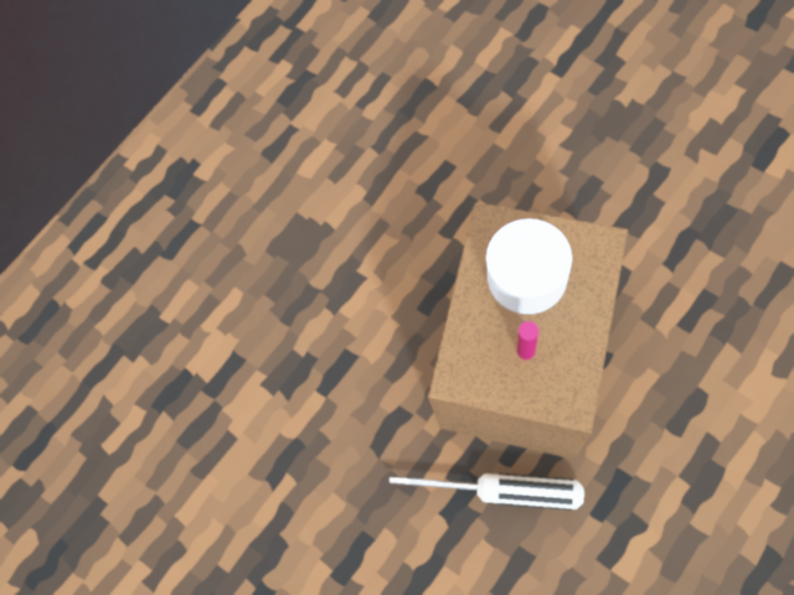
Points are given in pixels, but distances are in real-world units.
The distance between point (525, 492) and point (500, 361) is 8.2 cm.
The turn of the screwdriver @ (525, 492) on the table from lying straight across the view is 5 deg.
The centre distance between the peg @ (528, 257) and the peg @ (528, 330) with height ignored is 3.4 cm.
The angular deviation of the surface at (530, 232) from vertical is 90 deg.
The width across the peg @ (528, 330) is 0.8 cm.
